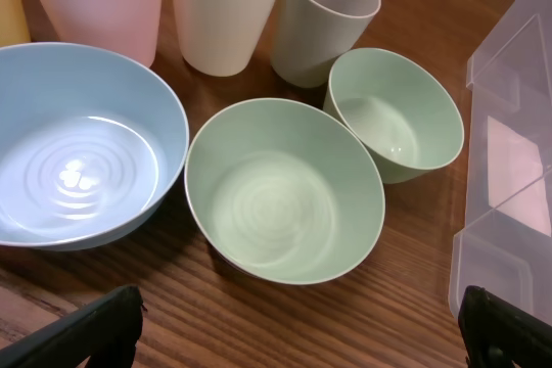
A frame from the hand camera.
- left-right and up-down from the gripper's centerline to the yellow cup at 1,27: Left by 17.1 centimetres, up by 7.1 centimetres.
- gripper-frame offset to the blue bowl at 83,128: Left by 14.1 centimetres, up by 1.2 centimetres, forward by 13.6 centimetres.
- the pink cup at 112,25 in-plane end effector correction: Left by 11.2 centimetres, up by 7.2 centimetres.
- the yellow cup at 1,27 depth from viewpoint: 18.8 centimetres.
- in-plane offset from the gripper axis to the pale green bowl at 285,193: Left by 1.2 centimetres, down by 3.8 centimetres.
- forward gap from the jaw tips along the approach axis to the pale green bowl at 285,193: 14.1 centimetres.
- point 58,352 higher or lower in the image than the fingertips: Lower.
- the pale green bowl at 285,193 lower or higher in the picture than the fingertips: Higher.
